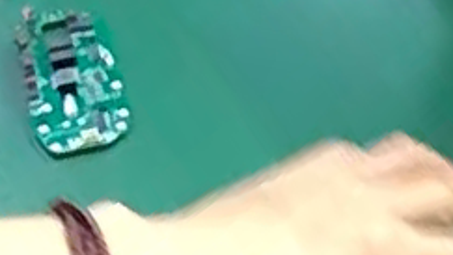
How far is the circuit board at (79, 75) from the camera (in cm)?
51.3
